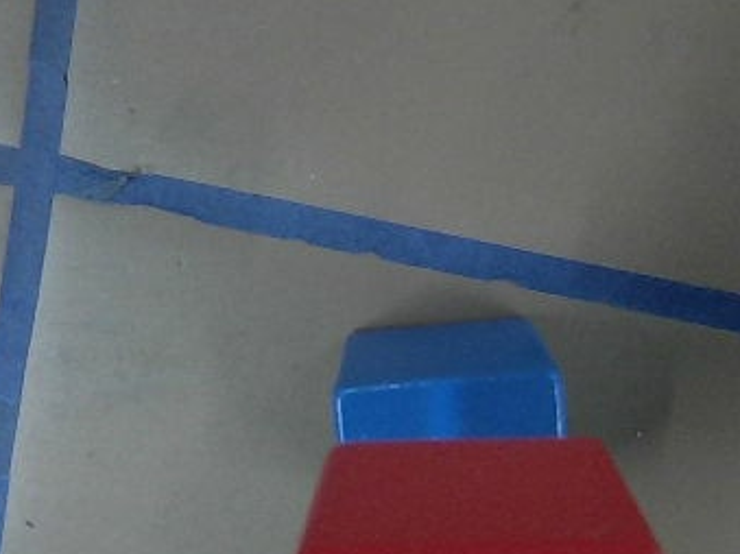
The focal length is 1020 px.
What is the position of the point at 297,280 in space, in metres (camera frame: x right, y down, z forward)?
(-0.018, 0.001, 0.261)

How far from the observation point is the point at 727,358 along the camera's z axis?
0.262m

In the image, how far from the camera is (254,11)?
0.248 meters

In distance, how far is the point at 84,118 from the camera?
0.834ft

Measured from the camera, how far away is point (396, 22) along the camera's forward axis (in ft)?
0.814

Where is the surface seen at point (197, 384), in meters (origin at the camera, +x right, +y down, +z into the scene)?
(-0.045, 0.028, 0.267)

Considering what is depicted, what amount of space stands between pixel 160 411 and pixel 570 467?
13.7 centimetres

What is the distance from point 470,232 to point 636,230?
0.138ft

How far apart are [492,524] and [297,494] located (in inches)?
5.39

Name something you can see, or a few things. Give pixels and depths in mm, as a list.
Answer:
- red block (476,552): 134 mm

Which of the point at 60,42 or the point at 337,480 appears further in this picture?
the point at 60,42

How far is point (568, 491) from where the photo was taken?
153 millimetres

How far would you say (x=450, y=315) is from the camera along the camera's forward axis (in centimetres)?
26.1

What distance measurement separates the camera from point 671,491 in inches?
10.58

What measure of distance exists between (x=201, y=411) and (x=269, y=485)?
27 mm

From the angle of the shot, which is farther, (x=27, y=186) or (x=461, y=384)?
(x=27, y=186)

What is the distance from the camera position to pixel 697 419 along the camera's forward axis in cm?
26.5
